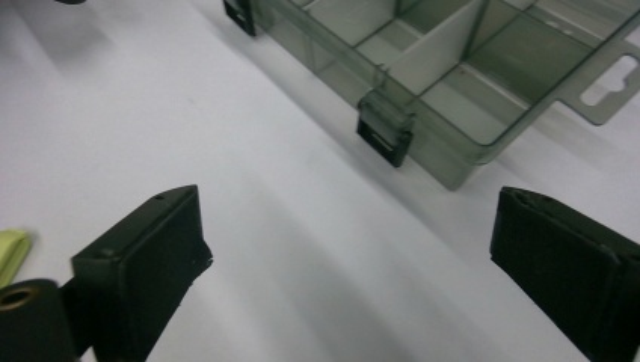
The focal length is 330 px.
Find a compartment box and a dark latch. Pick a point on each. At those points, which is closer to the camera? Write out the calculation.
Compartment box: pixel (453, 68), depth ≈ 17.3 cm
Dark latch: pixel (385, 131), depth ≈ 13.4 cm
Depths: 13.4 < 17.3
Closer: dark latch
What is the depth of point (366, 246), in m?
0.14
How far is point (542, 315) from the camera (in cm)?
12.5
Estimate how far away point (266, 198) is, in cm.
15.4
